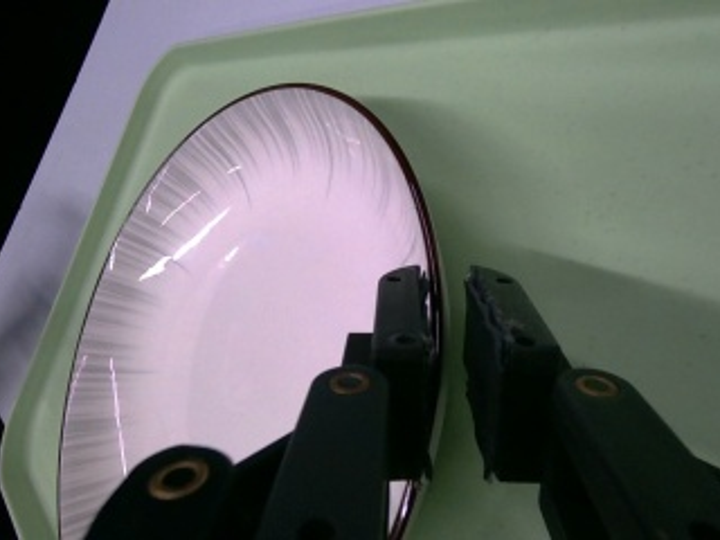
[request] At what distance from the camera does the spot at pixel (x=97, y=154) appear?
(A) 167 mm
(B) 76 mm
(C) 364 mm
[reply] (C)
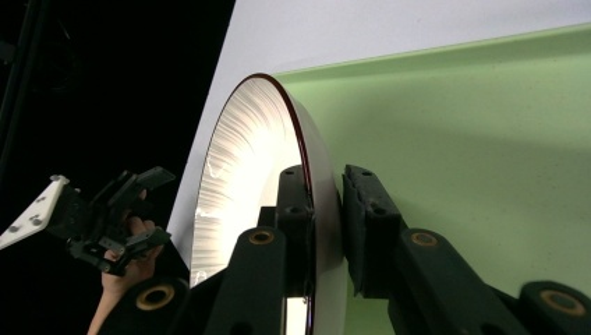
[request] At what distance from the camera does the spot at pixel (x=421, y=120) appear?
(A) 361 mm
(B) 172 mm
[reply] (B)
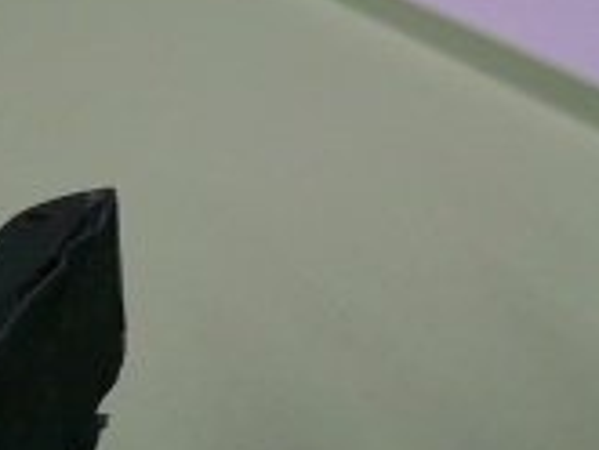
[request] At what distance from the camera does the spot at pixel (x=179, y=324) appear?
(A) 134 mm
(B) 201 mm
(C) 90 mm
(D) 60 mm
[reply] (B)
